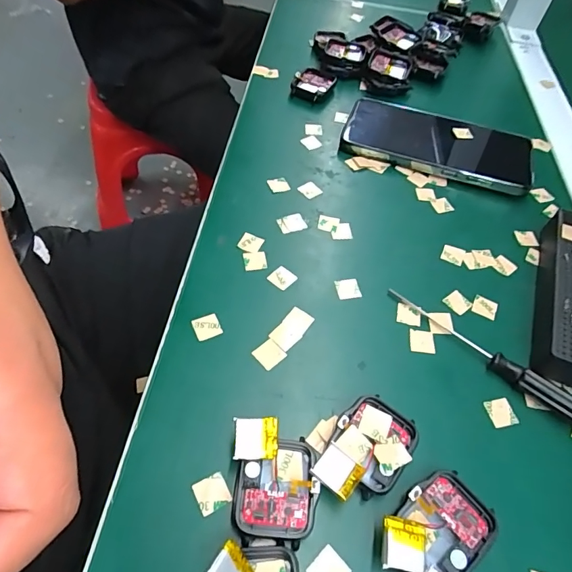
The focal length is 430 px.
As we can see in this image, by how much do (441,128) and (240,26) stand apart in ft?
2.676

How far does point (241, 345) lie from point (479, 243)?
0.651ft

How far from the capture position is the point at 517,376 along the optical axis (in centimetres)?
25.2

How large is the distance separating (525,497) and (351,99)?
14.48 inches

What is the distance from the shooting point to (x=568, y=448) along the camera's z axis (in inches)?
9.42

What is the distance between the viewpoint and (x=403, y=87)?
438 mm

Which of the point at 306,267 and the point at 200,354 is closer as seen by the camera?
the point at 200,354

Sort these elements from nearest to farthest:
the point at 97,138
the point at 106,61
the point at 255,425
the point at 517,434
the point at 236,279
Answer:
1. the point at 255,425
2. the point at 517,434
3. the point at 236,279
4. the point at 106,61
5. the point at 97,138

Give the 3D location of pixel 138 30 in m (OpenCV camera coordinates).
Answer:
(-0.238, -0.414, 0.698)

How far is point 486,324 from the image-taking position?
0.932 ft

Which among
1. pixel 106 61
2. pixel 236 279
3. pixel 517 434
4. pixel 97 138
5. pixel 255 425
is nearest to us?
pixel 255 425

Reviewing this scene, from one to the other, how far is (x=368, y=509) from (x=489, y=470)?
0.069 meters

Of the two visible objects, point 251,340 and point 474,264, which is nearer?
point 251,340

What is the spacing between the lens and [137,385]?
0.388 metres

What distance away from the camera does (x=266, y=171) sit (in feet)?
1.166

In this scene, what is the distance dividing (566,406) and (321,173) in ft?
0.778

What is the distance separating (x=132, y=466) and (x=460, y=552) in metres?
0.159

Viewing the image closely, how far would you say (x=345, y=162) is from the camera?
1.216ft

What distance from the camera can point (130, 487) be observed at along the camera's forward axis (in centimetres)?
20.8

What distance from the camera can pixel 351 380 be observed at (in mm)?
252

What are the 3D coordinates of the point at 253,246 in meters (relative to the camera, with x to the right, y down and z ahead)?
(-0.023, -0.028, 0.305)

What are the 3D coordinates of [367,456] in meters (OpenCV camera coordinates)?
(0.042, 0.087, 0.220)
